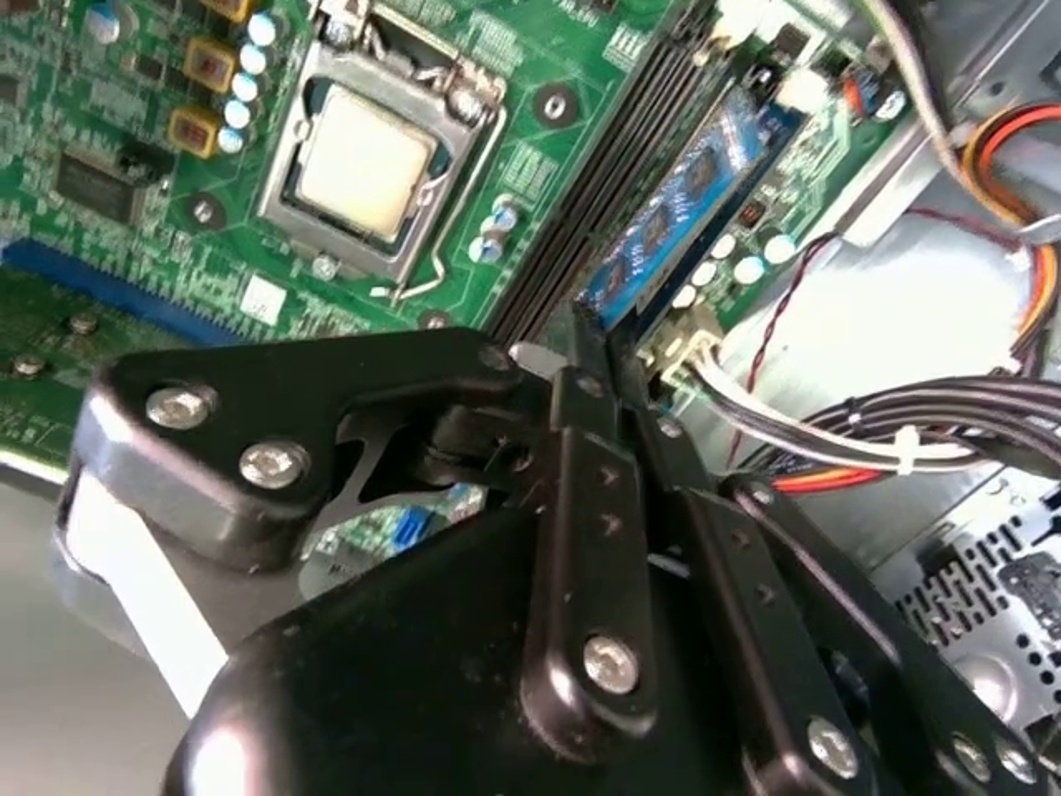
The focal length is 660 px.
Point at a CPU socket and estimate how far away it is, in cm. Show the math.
Position in the image: (370, 156)
Edges: (327, 253), (400, 76)
Size in pixels = sqrt((400 - 327)^2 + (253 - 76)^2) = 191 px
Actual size ≈ 5.3 cm
Depth = focal length * actual size / size in pixels = 660 * 5.3 / 191 = 18.3 cm
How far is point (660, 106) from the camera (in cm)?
16.7
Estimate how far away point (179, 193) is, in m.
0.188
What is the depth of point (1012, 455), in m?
0.153
